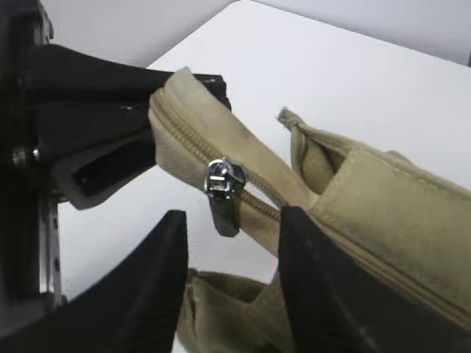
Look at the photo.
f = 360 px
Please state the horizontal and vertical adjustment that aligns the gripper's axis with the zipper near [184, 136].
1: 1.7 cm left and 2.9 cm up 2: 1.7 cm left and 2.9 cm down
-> 1
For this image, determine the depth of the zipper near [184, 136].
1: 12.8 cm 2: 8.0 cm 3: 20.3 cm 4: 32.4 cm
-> 1
